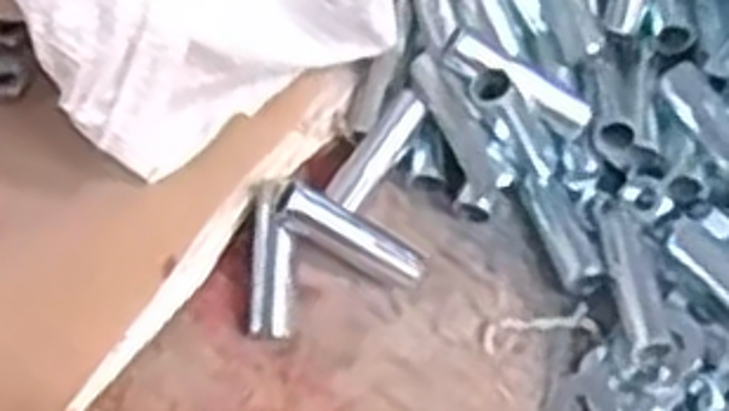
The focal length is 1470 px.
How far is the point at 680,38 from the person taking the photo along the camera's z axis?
1.387 ft

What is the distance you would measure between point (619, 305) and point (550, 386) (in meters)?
0.028

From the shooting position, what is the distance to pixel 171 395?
38.8 centimetres

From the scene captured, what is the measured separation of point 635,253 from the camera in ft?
1.343

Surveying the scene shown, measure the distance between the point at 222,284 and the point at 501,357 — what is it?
0.252 ft

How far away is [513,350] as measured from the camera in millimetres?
400

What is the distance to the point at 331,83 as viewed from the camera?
42.1 cm

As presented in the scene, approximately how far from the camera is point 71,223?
0.393 metres

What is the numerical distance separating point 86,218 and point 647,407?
156mm

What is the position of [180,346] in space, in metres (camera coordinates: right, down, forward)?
(-0.049, 0.038, 0.392)

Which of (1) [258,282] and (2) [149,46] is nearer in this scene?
(2) [149,46]

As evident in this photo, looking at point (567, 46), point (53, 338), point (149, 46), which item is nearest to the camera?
point (149, 46)

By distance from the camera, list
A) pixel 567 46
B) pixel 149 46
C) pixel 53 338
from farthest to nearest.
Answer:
1. pixel 567 46
2. pixel 53 338
3. pixel 149 46

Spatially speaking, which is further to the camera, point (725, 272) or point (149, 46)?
point (725, 272)

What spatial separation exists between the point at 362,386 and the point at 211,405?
0.040 m

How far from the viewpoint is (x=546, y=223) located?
0.415 metres

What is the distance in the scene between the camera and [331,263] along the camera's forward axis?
1.324 ft

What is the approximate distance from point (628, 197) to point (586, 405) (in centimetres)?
6.4

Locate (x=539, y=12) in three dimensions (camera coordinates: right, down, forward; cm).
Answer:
(5.0, -5.5, 42.5)

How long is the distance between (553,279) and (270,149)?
8.5 cm

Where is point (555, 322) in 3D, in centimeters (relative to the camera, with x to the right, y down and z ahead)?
(5.1, 3.1, 40.4)

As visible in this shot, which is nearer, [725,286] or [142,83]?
[142,83]

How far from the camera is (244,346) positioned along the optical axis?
395 mm
